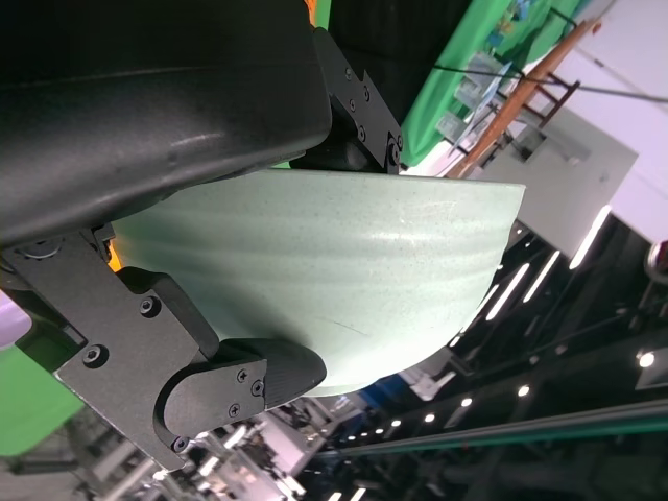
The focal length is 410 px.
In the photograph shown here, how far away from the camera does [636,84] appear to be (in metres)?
1.472

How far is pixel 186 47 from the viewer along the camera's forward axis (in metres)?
0.085

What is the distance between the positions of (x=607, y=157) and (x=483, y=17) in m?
0.900

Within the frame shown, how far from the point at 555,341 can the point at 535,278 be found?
0.980 meters

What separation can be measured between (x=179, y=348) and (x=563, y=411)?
5.045 meters

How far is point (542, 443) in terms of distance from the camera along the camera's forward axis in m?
4.228

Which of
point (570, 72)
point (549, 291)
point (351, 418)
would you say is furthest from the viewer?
point (351, 418)

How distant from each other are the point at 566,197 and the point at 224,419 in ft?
4.332

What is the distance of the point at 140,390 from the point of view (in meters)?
0.105

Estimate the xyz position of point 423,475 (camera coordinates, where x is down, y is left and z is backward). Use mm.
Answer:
(3059, -1117, -5520)

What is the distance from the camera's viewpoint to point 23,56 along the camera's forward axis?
68 millimetres

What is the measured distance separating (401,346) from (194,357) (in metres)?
0.099

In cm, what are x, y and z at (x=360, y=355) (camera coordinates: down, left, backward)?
(4.7, -0.9, -18.5)

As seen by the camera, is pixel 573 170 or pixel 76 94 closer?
pixel 76 94

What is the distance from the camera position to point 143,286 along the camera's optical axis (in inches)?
4.24

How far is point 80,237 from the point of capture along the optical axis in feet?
0.293

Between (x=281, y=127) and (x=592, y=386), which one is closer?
(x=281, y=127)

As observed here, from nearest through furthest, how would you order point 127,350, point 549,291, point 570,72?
point 127,350
point 570,72
point 549,291

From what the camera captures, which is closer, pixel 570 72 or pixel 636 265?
pixel 570 72

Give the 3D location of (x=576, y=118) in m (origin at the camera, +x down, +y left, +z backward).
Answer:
(-0.441, -0.780, -1.337)

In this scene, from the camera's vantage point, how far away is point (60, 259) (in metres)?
0.087

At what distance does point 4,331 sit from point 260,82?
1.414ft

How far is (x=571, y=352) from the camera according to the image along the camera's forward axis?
480.2cm
